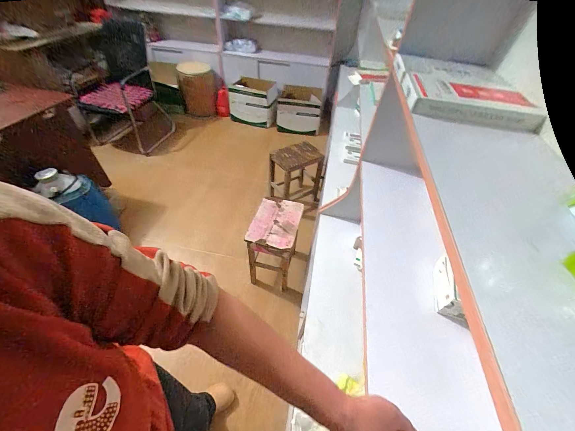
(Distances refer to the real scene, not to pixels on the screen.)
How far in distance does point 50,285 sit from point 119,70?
1.771 m

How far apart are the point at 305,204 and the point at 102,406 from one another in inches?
65.46

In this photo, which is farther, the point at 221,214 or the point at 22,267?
the point at 221,214

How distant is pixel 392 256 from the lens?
96.4cm

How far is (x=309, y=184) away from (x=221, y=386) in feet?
4.501

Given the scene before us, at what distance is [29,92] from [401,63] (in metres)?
1.533

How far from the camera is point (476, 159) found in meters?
0.486

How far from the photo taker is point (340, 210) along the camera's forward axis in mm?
1031

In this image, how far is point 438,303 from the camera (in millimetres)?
503

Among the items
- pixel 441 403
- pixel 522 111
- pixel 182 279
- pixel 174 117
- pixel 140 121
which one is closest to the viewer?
pixel 182 279

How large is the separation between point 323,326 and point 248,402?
1.865 feet

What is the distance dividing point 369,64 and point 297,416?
1716 millimetres

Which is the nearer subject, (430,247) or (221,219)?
(430,247)

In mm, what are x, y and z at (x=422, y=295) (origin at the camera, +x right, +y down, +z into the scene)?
(473, 280, 864)

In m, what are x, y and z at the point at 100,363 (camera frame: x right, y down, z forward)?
(-0.152, 0.120, 0.200)

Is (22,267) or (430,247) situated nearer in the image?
(22,267)

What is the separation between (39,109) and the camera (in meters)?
1.144

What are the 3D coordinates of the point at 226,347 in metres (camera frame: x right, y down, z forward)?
(-0.079, 0.170, 0.318)

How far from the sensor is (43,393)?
16.2cm

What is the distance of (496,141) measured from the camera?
0.454 m

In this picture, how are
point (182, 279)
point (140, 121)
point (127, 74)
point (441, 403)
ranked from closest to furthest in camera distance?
point (182, 279) → point (441, 403) → point (127, 74) → point (140, 121)

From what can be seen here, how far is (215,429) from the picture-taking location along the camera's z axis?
984mm

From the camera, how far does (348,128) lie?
1.552 metres
